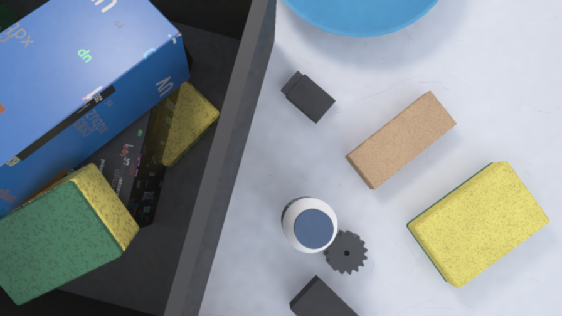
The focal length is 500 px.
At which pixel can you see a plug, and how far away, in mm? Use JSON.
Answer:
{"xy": [307, 96], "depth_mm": 485}

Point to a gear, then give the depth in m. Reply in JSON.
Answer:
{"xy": [348, 256], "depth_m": 0.466}

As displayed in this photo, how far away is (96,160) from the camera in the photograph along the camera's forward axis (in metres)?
0.380

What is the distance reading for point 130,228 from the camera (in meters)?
0.361

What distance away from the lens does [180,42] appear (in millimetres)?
337

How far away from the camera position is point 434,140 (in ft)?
1.554

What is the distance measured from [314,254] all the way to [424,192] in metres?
0.125

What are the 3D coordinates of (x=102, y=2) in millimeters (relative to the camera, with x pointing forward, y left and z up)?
(329, 118, 103)

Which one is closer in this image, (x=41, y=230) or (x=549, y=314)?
(x=41, y=230)

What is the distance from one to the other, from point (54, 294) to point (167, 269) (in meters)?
0.103

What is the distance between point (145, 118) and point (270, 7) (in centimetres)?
12.7

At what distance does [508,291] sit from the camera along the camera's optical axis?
0.491m

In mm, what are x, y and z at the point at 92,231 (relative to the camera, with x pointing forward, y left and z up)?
(333, 126, -49)

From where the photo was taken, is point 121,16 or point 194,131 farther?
point 194,131

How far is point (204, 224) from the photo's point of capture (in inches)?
12.54

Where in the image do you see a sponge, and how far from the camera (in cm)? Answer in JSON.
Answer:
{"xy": [62, 234], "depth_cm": 33.5}

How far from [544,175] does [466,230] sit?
0.359 ft

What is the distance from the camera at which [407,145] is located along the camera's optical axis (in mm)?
473

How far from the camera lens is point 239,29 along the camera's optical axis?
1.509 ft

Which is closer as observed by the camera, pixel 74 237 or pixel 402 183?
pixel 74 237
